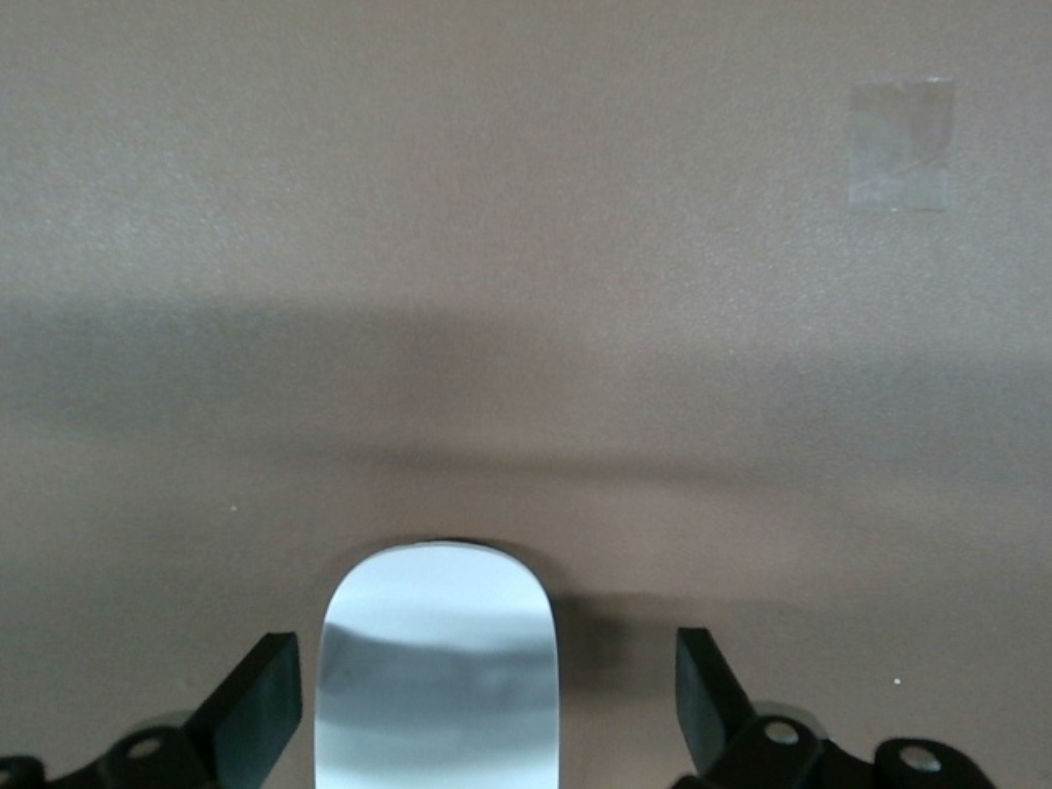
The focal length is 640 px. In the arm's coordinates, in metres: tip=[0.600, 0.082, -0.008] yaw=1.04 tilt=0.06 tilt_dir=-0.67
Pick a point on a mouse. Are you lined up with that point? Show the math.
Mouse: at (436, 659)
Going straight down, the gripper lands at: (491, 642)
Error right in the picture ≈ -0.012 m
Error up in the picture ≈ 0.003 m
Picture right, in the arm's axes = (cos(yaw), sin(yaw)) = (cos(1.04), sin(1.04)) = (0.506, 0.862)
Picture up, in the arm's axes = (-sin(yaw), cos(yaw)) = (-0.862, 0.506)
Move = error right × picture right + error up × picture up = -0.012 × (0.506, 0.862) + 0.003 × (-0.862, 0.506) = (-0.009, -0.009) m
Goal = tip + move = (0.600, 0.082) + (-0.009, -0.009) = (0.591, 0.073) m
Length of the move = √((-0.009)² + (-0.009)²) = 0.013 m
Lined up (within 0.02 m)? 0.013 < 0.02, so yes
